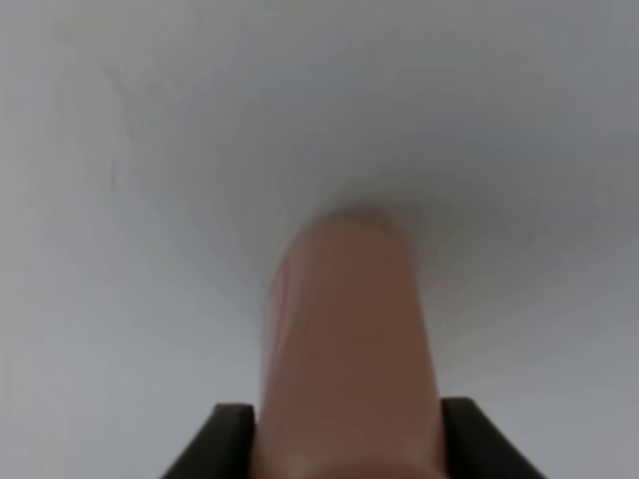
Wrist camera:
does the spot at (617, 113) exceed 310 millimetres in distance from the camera No
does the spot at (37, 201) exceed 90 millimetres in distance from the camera Yes
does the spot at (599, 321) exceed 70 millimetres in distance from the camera Yes
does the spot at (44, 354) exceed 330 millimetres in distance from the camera No
